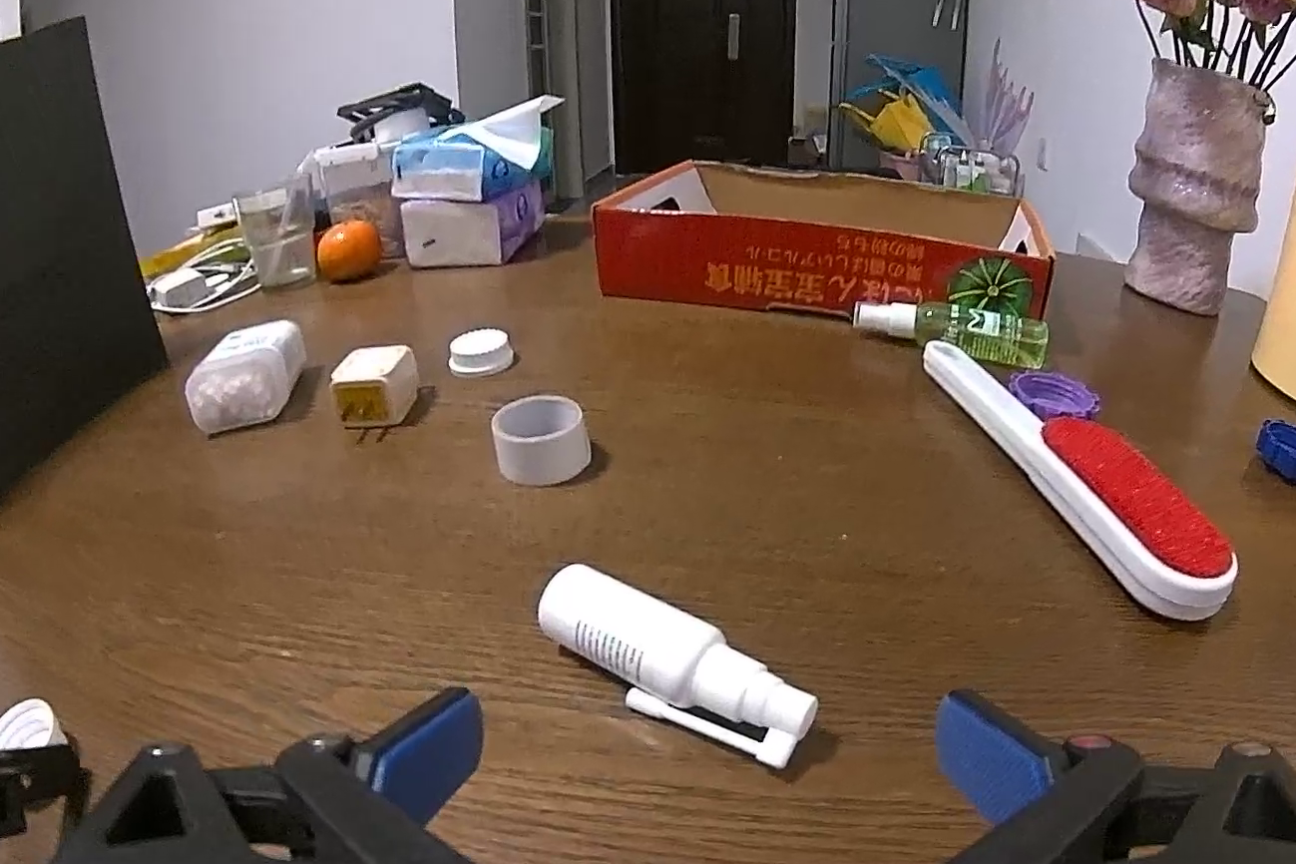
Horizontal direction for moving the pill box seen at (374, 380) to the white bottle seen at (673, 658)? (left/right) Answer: right
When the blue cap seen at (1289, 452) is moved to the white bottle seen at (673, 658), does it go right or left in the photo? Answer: left
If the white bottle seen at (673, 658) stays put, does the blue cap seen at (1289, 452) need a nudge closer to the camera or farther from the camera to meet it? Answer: closer
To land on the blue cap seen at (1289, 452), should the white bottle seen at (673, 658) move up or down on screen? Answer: up
